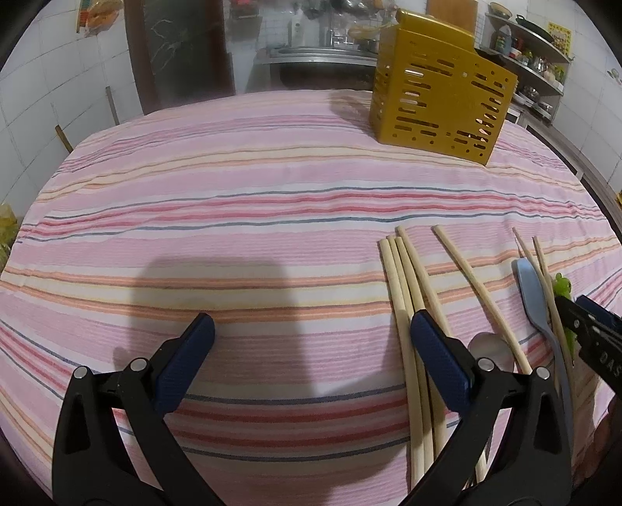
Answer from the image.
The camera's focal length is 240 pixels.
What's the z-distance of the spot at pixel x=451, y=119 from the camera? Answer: Roughly 198 mm from the viewpoint.
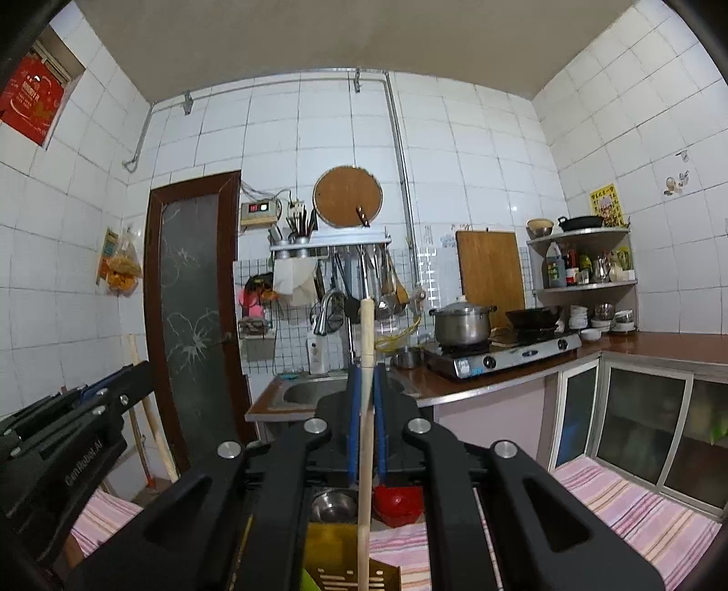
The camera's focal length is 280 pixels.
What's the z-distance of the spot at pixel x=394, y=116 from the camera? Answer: Roughly 1497 mm from the viewpoint.
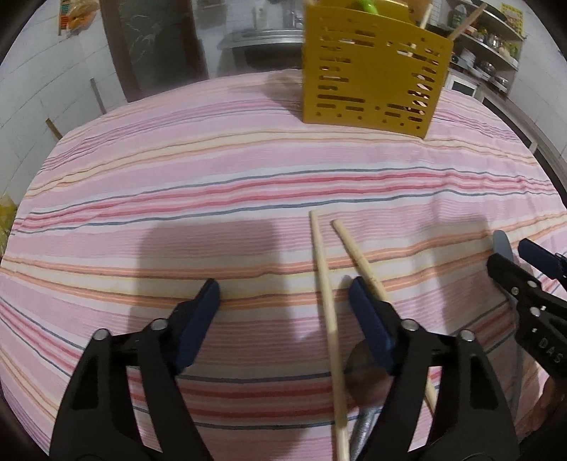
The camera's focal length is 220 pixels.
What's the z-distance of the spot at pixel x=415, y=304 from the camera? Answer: Roughly 108 mm from the viewpoint.
